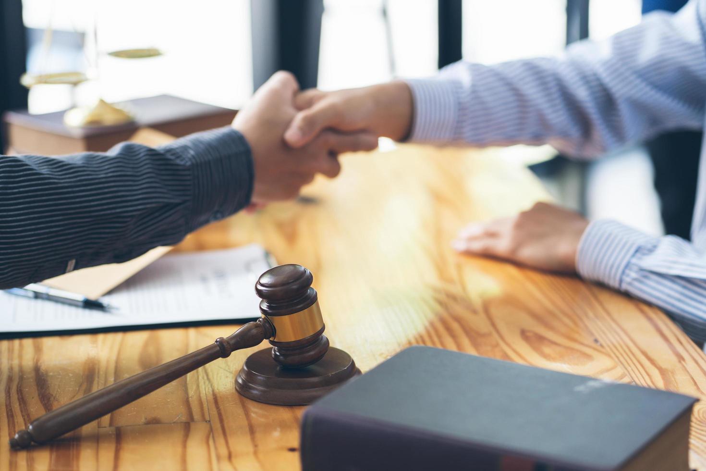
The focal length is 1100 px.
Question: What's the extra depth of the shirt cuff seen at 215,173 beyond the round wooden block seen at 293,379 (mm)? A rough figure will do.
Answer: It's 258 mm farther away.

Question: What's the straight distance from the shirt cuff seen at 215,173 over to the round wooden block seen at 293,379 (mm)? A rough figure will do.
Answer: The distance is about 328 mm.

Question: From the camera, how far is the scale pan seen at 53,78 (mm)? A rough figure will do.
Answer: Its depth is about 1304 mm.

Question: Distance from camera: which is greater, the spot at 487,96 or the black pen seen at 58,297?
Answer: Probably the spot at 487,96.

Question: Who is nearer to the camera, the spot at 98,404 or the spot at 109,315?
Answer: It looks like the spot at 98,404 is nearer.

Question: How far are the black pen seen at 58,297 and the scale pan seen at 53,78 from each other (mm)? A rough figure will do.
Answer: Best guess: 355 mm.

